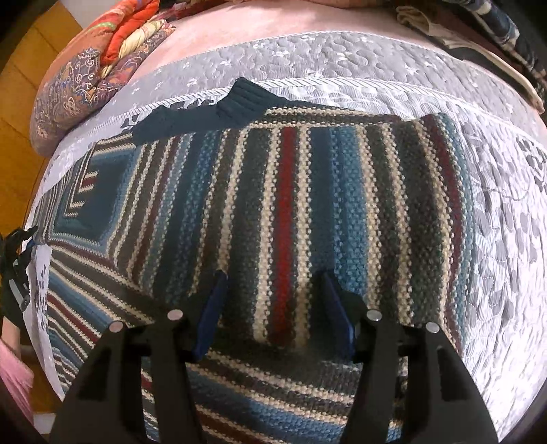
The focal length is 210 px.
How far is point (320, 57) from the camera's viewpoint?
0.20 metres

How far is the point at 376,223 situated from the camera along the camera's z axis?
0.11 meters

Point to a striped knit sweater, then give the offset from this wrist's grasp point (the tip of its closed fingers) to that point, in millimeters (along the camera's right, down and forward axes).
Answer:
(290, 190), offset (9, -58, 4)

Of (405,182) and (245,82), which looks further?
(245,82)

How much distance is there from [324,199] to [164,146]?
15.9 centimetres

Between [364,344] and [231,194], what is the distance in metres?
0.12

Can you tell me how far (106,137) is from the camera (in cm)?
26.1

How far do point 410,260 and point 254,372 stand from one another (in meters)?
0.12

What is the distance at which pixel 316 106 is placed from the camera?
15.8cm

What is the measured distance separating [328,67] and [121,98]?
1.384ft

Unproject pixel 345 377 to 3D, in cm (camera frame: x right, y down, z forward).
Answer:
(4.3, 9.2, 9.6)

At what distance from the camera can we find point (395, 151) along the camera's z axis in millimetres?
116

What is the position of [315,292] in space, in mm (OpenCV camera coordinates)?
(23, 39, 115)

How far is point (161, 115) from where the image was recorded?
0.21 metres

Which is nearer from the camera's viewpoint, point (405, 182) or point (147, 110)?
point (405, 182)

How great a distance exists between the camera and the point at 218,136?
15.9cm

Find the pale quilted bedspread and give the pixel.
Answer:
[495, 239]

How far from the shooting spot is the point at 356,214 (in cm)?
11.8

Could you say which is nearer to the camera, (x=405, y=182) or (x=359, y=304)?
(x=359, y=304)
